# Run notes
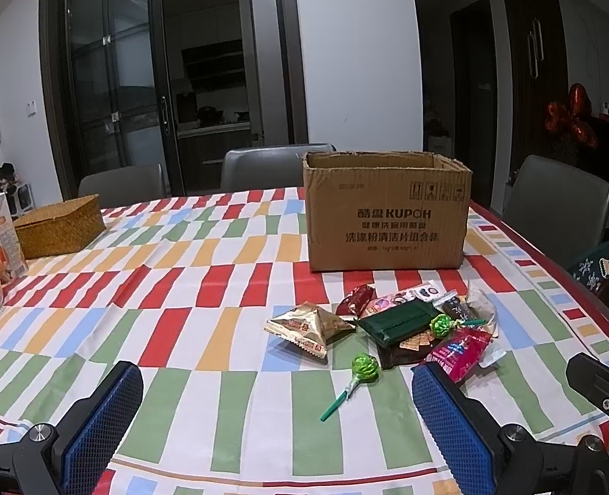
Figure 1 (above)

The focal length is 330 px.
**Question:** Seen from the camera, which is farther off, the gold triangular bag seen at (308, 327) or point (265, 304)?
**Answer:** point (265, 304)

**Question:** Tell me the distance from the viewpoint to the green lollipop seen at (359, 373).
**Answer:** 275 millimetres

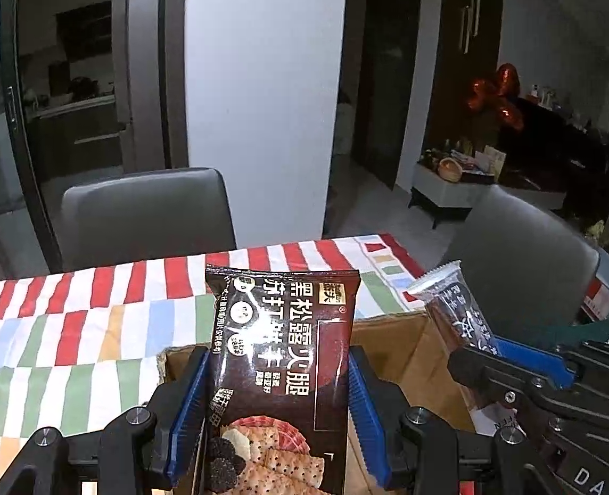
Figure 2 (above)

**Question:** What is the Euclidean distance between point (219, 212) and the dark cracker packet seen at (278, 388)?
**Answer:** 590 millimetres

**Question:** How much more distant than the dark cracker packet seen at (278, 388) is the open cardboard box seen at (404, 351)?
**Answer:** 191 millimetres

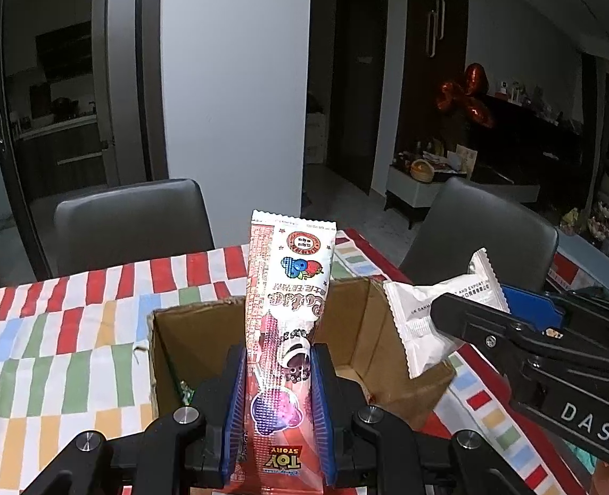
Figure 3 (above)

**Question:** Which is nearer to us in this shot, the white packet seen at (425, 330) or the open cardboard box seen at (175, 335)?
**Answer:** the white packet

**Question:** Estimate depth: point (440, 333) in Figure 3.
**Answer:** 149 millimetres

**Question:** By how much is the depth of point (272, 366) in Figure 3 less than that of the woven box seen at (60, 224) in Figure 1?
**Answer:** 462 millimetres

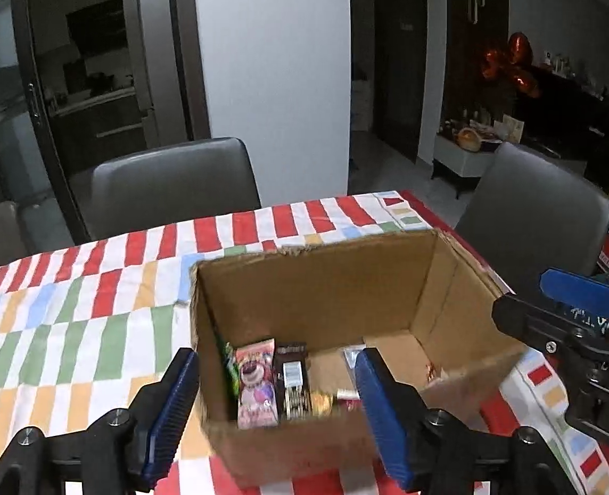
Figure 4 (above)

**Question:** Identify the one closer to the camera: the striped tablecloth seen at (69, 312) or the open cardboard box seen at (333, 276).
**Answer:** the open cardboard box

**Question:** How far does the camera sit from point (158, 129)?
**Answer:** 1354 millimetres

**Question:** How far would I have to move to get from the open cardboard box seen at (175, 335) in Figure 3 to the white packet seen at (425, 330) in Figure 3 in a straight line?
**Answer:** 230 millimetres

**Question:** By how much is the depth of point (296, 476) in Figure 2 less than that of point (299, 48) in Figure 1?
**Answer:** 1285 millimetres

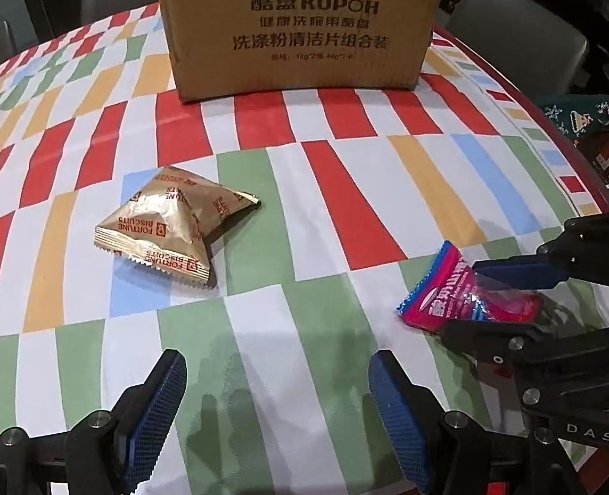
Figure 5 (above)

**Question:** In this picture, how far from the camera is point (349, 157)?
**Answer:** 231 millimetres

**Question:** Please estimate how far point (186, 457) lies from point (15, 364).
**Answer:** 124 millimetres

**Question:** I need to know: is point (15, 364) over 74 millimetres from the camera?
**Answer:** yes

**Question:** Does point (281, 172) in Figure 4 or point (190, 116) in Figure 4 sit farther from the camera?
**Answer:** point (281, 172) in Figure 4

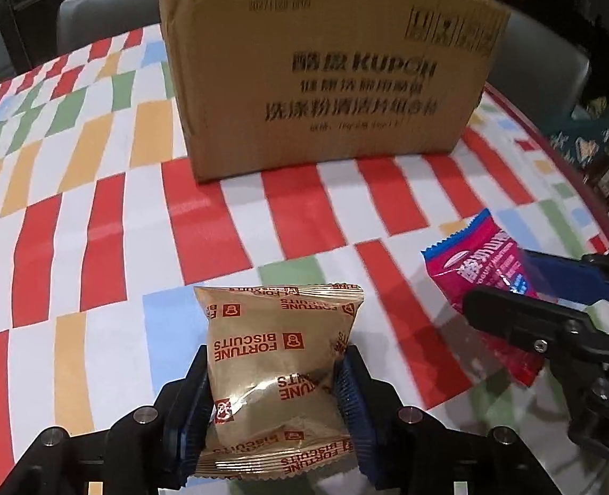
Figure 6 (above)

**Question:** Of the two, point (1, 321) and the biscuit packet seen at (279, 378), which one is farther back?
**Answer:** point (1, 321)

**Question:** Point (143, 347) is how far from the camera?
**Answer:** 157 millimetres

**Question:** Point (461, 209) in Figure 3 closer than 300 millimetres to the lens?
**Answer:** no

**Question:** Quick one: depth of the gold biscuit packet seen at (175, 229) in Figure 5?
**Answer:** 151 millimetres

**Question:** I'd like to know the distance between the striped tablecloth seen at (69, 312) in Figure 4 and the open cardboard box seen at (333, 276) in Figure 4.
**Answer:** 399 millimetres

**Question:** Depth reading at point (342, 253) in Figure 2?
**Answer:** 606 millimetres

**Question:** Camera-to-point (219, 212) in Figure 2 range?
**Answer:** 654 millimetres

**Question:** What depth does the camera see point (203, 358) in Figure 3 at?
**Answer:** 313 millimetres

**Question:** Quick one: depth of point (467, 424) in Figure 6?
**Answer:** 149 millimetres

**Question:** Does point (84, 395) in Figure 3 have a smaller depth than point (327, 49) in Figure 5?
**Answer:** no

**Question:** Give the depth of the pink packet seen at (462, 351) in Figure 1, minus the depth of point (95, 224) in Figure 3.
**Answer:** -365 millimetres

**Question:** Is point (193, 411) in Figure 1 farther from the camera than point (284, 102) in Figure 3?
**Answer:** no

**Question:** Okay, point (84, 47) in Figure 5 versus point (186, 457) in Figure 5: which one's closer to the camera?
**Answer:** point (186, 457) in Figure 5

